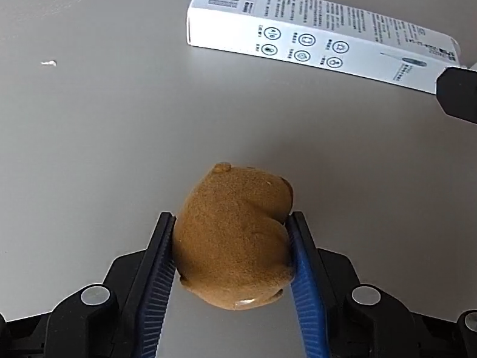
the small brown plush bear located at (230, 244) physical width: 32 mm
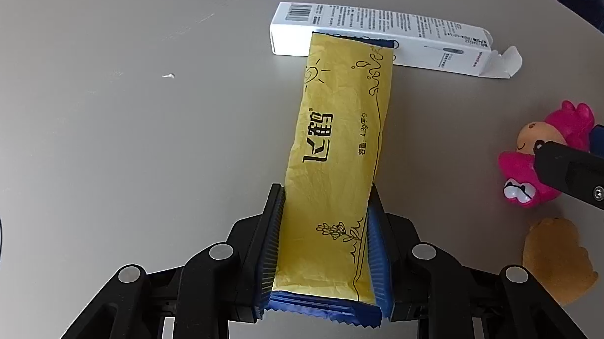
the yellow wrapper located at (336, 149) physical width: 33 mm
